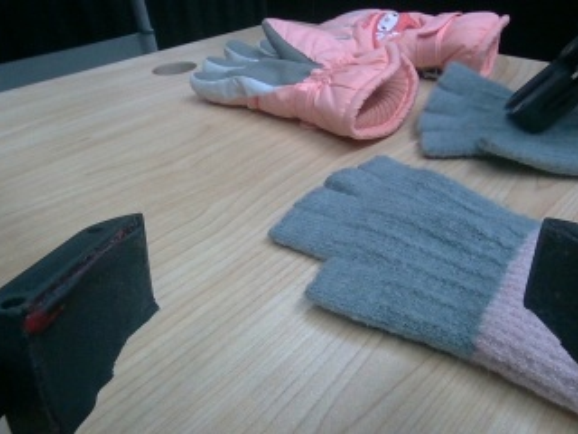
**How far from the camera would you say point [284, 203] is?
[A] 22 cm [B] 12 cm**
A

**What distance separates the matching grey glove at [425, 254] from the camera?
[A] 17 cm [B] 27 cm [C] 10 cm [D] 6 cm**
A

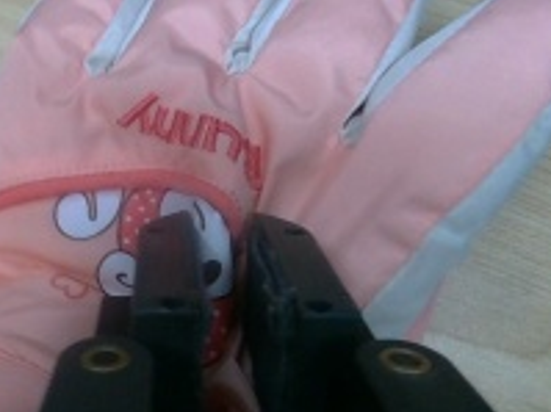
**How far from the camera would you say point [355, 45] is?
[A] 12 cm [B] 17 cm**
A

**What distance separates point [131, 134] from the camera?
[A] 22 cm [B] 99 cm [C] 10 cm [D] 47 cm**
C

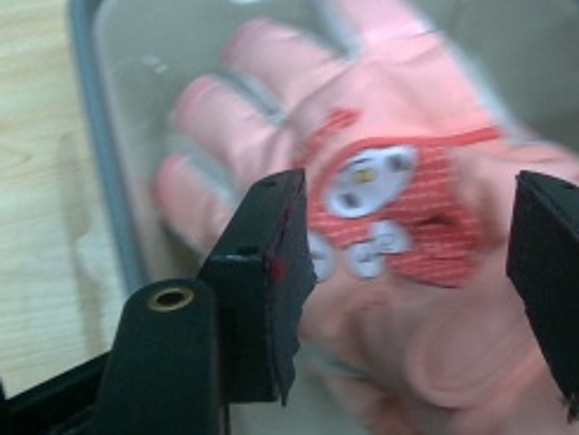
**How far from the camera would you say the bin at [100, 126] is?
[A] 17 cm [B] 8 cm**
A

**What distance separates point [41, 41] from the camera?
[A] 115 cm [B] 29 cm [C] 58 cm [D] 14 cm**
B

